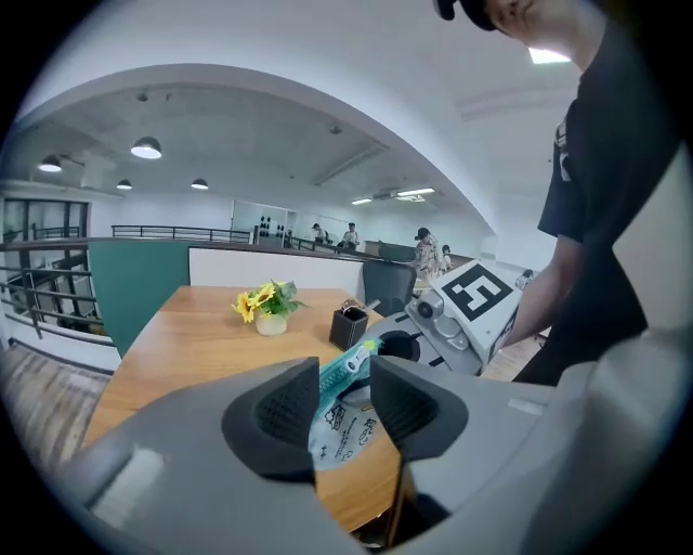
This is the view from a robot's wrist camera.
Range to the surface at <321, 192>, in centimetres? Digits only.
529.0

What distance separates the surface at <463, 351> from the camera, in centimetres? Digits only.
12.5

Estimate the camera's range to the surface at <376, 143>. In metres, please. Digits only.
2.623

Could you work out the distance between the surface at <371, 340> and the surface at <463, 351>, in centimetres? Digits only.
9.3

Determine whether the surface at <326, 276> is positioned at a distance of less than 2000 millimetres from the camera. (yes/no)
yes

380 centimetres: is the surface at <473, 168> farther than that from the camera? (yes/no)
no

